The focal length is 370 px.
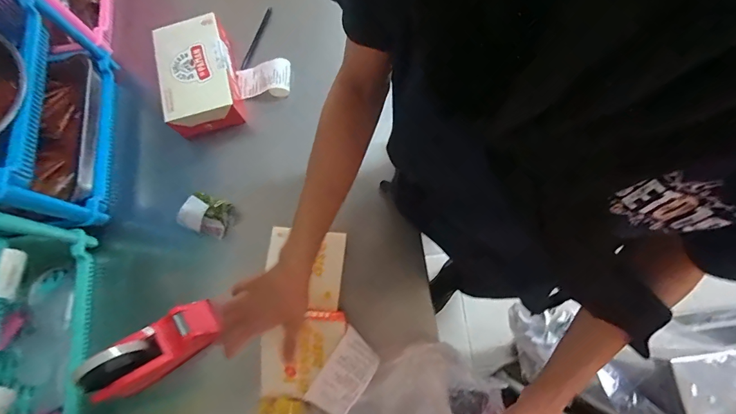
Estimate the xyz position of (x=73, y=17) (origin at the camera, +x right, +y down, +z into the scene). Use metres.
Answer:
(-0.461, -0.297, 0.584)

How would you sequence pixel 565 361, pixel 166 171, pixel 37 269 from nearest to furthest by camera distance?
pixel 565 361
pixel 37 269
pixel 166 171

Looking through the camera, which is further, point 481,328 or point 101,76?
point 481,328

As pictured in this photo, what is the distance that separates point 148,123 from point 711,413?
3.323ft

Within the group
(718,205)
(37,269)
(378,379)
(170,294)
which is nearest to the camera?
(718,205)

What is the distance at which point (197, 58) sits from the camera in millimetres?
602

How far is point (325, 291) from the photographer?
0.513 m

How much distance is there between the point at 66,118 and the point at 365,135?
522 millimetres

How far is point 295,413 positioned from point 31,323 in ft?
1.416

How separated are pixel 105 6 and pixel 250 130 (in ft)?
1.065

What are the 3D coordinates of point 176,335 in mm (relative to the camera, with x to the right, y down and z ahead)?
(-262, 176, 517)

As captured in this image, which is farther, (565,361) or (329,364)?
(329,364)

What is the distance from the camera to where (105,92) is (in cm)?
61.3

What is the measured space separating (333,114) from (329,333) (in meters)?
0.272

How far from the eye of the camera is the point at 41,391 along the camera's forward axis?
554 millimetres

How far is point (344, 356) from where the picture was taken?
46.0 cm

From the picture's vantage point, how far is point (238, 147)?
2.748 feet

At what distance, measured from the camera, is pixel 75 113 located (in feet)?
2.027

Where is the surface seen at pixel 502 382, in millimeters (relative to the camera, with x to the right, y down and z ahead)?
(406, 527, 1128)

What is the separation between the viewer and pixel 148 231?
715 millimetres

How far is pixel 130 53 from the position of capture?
2.683ft

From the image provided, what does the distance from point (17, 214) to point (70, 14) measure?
0.333 meters

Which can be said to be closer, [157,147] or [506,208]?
[506,208]
